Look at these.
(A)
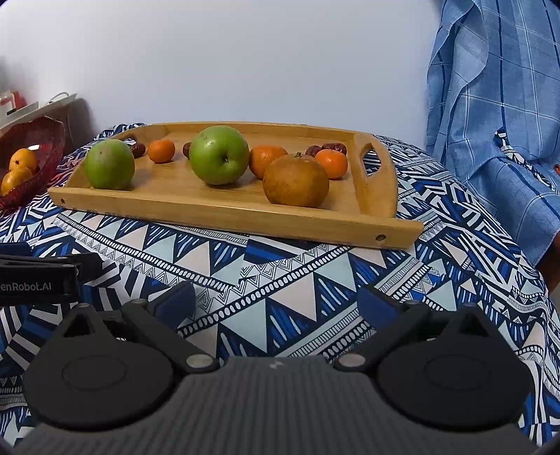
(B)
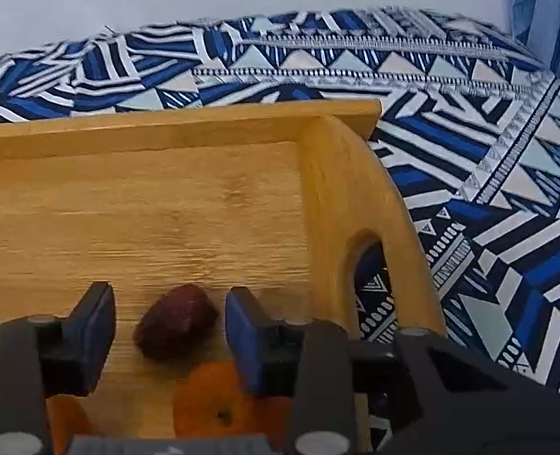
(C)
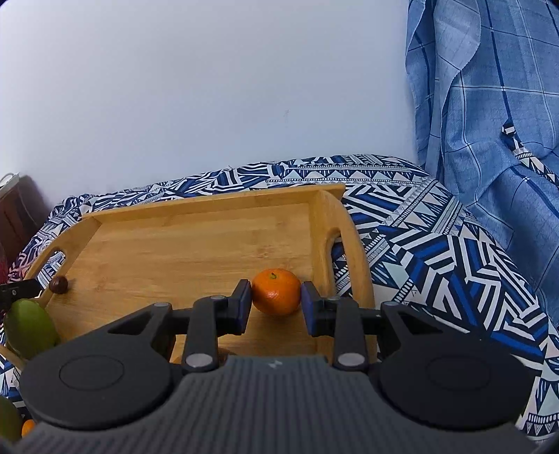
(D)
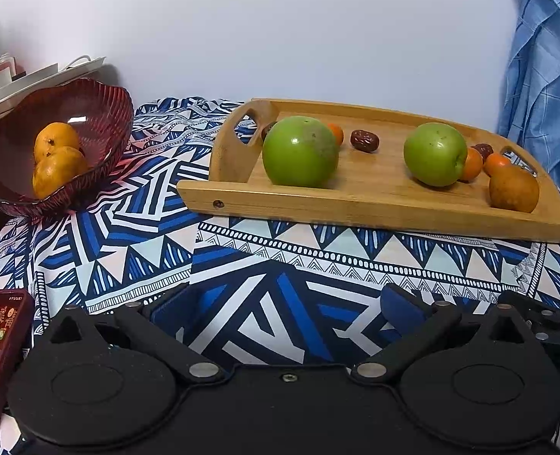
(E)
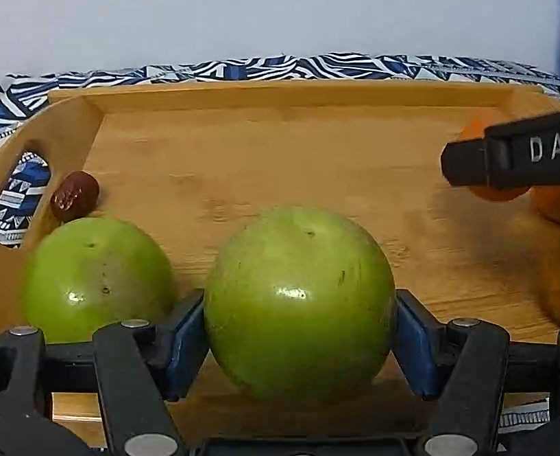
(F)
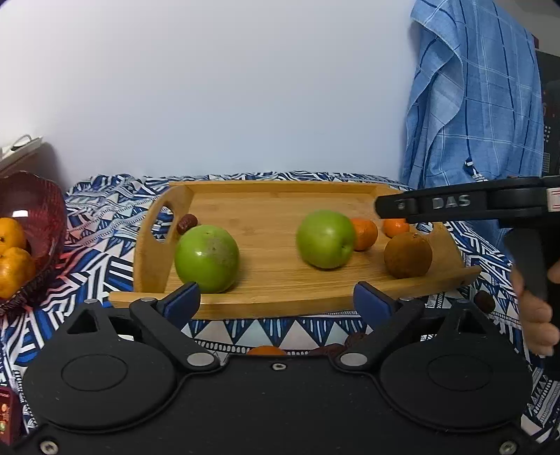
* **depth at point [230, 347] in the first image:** 13 cm.
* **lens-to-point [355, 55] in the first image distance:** 47 cm.
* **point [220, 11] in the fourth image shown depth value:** 43 cm.
